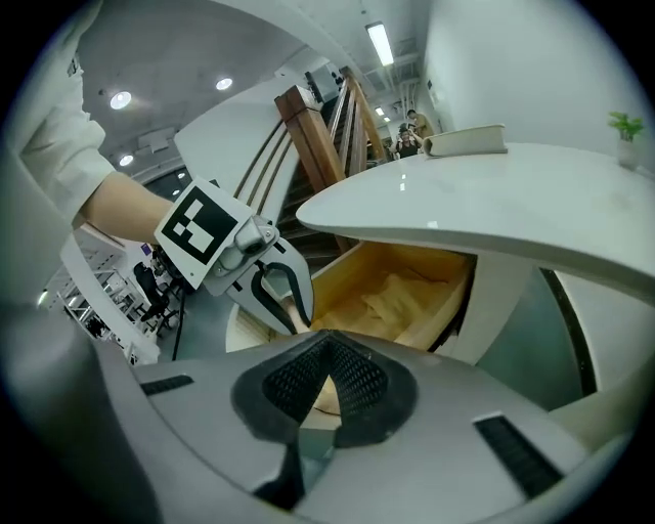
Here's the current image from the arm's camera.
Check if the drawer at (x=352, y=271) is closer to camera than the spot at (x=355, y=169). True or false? True.
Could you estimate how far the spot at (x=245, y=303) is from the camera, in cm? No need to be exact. I'd estimate 16 centimeters.
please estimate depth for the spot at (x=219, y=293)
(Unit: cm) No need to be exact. It's 15 centimeters away.
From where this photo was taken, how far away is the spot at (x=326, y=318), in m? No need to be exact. Roughly 0.37 meters.
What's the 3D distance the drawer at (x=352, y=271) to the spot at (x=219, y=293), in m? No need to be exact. Looks like 0.29 meters.
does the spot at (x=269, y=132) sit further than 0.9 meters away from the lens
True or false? True.
